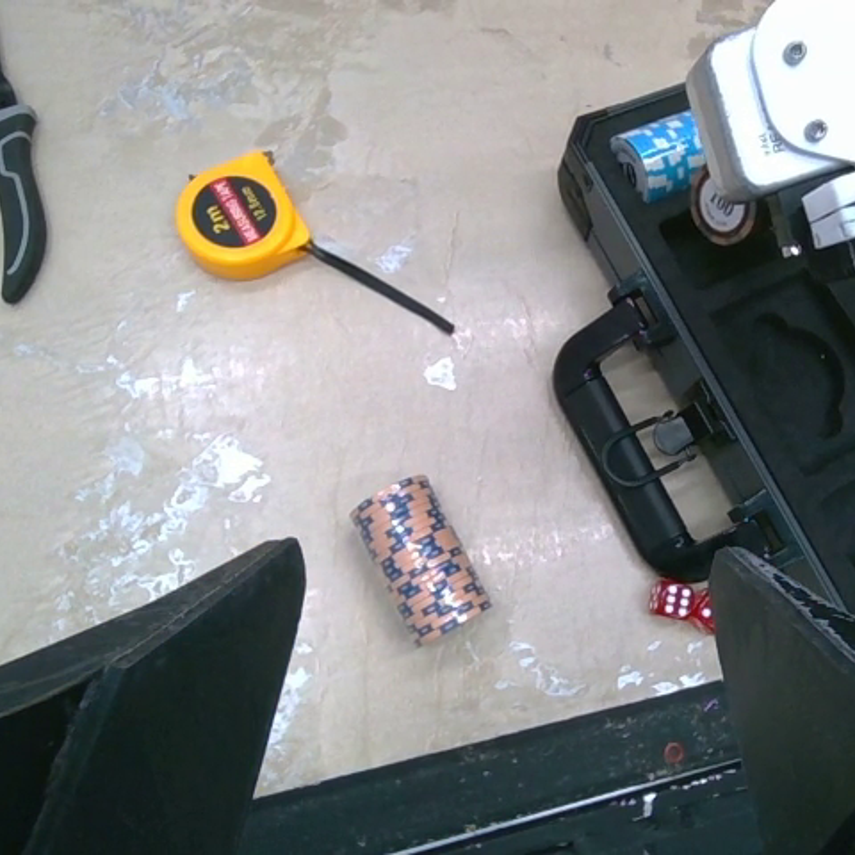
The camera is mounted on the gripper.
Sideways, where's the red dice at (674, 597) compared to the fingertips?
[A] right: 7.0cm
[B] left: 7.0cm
[A]
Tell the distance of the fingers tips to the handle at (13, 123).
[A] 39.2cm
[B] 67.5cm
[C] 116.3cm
[A]
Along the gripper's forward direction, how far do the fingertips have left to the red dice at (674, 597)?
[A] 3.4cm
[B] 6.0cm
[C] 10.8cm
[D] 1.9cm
[C]
